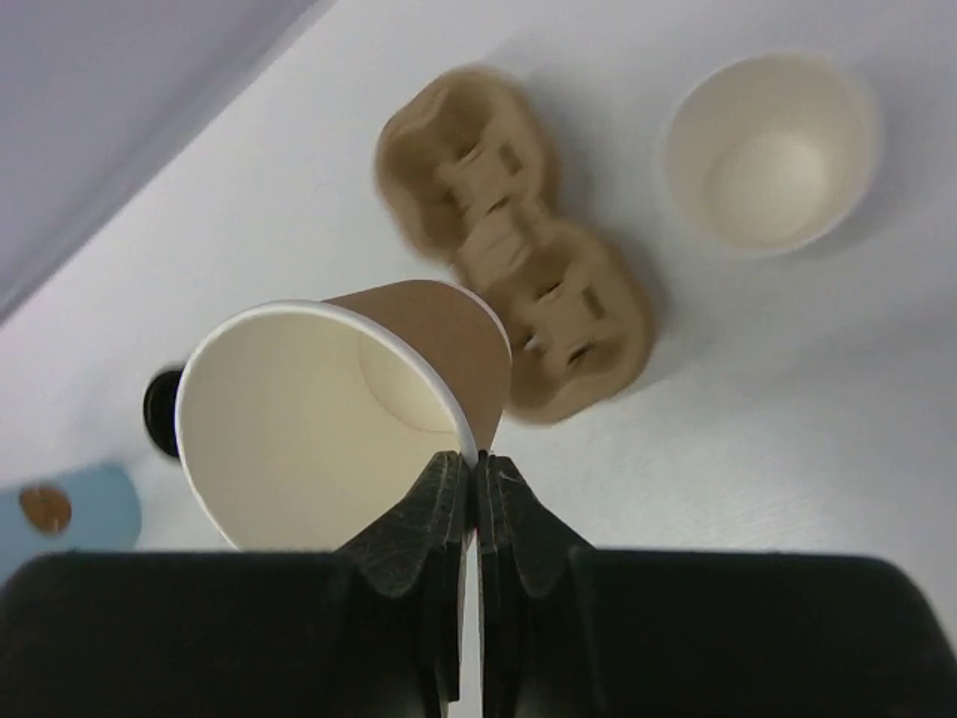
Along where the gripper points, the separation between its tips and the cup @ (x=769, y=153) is twenty-two centimetres.
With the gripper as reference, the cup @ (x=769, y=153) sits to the right.
